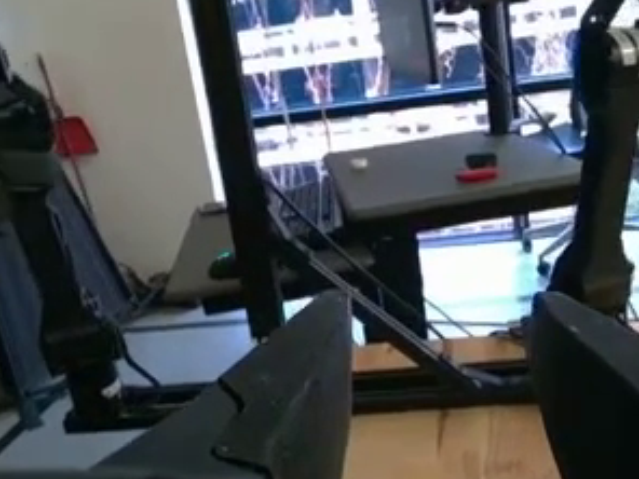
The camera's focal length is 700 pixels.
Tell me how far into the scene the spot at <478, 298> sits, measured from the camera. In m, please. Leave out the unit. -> 3.238
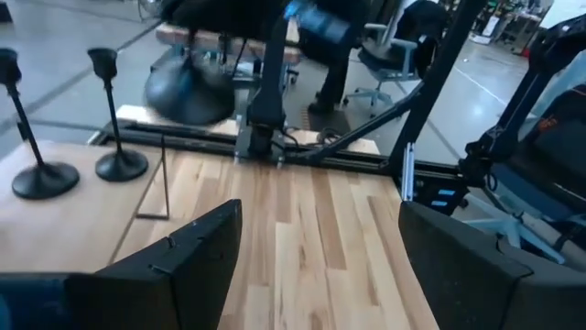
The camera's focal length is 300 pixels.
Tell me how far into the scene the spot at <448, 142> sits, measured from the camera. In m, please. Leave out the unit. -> 3.062
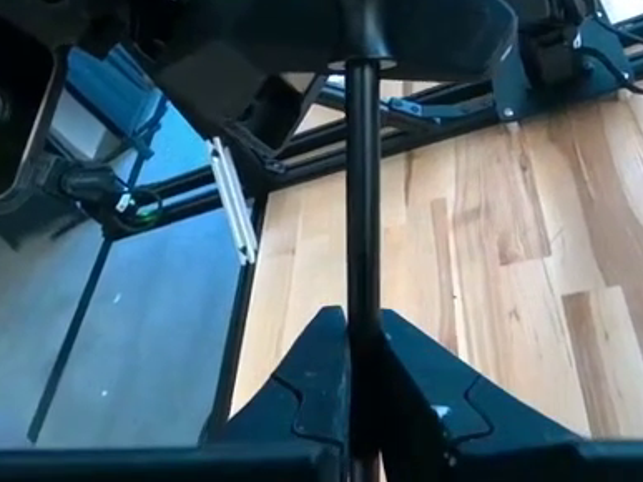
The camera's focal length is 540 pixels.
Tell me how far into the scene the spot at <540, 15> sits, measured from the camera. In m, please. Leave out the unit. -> 0.456
